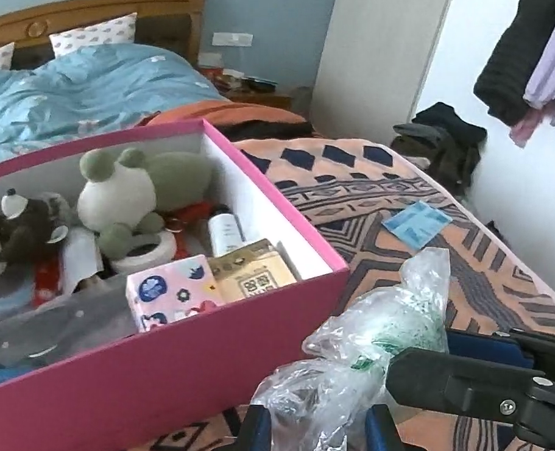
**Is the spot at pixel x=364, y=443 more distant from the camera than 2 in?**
Yep

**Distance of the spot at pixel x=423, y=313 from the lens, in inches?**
Around 4.7 in

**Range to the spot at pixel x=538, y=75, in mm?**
Around 1054 mm

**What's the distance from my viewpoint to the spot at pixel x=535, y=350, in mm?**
Around 126 mm

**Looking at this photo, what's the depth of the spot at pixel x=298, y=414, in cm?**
Around 10.5 cm

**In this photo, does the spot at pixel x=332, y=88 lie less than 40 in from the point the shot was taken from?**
Nope

